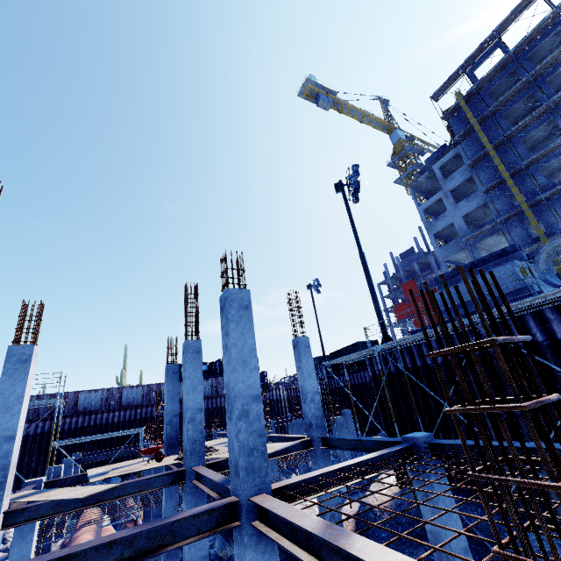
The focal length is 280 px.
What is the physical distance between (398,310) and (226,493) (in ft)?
222

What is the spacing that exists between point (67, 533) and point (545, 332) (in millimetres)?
28738

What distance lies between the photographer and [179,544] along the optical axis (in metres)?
4.54

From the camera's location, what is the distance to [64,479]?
1130cm

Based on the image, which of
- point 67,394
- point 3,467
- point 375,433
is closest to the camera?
point 3,467

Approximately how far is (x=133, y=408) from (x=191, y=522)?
2958 centimetres

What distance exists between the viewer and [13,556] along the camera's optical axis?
9766 mm

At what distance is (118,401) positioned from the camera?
31.0m

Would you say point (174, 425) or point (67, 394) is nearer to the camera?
point (174, 425)

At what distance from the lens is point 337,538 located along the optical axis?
3199mm

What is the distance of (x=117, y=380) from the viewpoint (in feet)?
136

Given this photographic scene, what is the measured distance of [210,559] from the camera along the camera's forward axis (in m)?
12.1

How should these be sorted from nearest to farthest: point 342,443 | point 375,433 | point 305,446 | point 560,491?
1. point 560,491
2. point 342,443
3. point 305,446
4. point 375,433

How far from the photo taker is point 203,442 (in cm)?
948

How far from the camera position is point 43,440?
2523 cm

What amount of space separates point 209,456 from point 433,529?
736cm

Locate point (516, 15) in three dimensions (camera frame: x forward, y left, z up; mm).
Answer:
(30188, -25424, 28537)

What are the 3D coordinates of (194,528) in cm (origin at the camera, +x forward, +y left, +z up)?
(478, 147, -422)

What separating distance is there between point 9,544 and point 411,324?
74579 millimetres

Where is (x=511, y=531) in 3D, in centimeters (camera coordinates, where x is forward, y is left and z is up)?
(181, -149, -162)

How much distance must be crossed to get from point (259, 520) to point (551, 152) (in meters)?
38.3

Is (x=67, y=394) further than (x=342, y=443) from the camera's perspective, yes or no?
Yes

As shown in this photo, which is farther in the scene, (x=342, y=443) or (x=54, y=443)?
(x=54, y=443)
